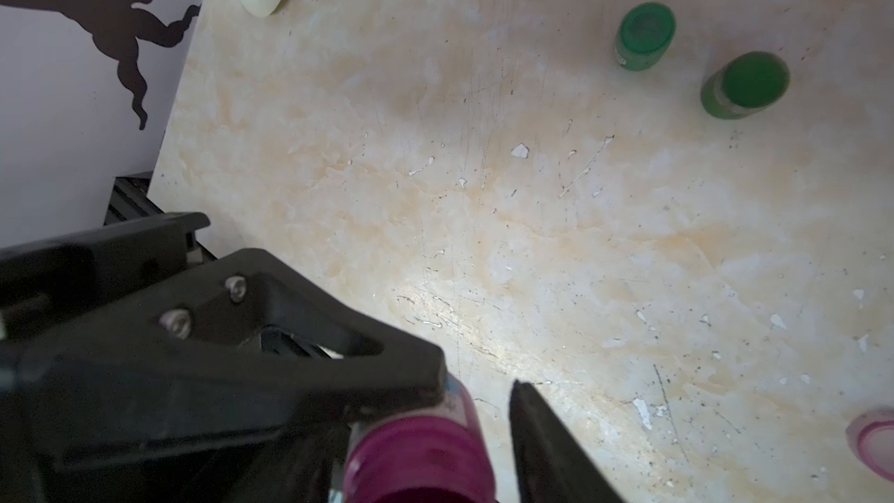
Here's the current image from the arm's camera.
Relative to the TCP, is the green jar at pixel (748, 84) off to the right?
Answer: Yes
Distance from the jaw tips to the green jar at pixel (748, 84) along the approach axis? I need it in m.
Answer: 0.161
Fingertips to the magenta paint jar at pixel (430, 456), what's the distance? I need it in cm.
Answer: 2.0
